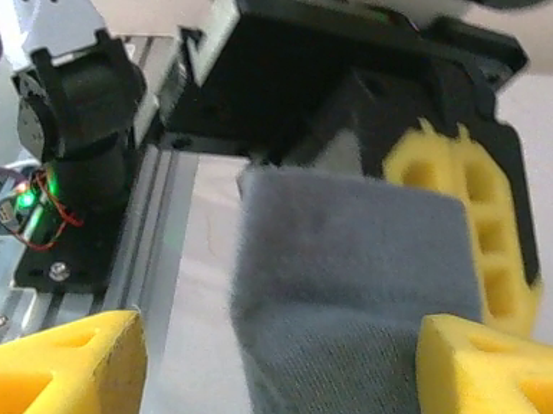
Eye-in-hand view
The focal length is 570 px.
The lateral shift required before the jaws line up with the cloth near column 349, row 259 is 1.1 centimeters right.
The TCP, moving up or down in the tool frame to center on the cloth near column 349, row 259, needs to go 1.0 centimeters up.
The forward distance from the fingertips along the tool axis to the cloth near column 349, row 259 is 0.8 centimeters.
